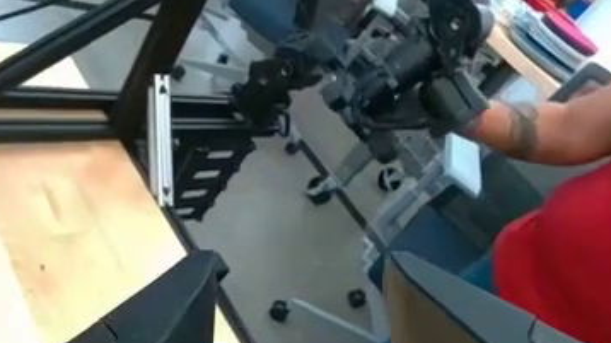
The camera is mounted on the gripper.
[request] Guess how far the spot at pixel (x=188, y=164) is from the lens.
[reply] 793 millimeters
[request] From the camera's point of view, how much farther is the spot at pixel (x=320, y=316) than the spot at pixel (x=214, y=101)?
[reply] 969 millimeters
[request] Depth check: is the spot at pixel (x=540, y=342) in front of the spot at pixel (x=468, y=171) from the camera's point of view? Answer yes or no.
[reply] Yes
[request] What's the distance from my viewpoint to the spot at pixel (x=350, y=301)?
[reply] 1999 millimeters
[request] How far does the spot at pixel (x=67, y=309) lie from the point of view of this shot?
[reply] 474 millimeters
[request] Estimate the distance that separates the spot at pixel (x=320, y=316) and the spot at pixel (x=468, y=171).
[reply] 720 millimeters
